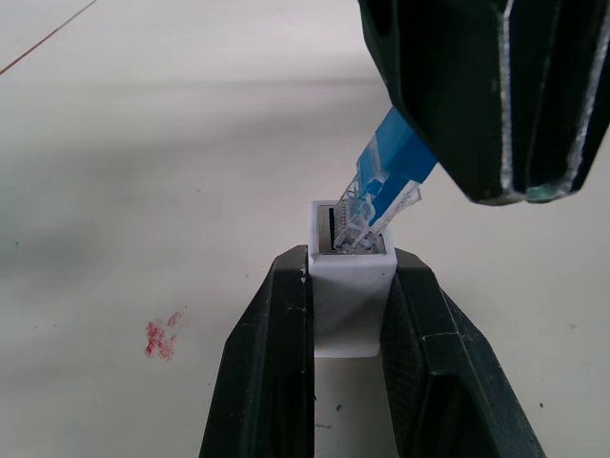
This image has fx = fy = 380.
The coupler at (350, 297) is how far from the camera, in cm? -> 7.8 centimetres
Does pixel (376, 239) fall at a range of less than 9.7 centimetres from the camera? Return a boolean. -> True
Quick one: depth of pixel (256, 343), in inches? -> 2.5 inches
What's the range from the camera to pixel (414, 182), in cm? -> 6.2 centimetres
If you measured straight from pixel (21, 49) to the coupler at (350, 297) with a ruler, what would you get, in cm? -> 29.5 centimetres
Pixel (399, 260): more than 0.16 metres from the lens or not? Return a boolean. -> False
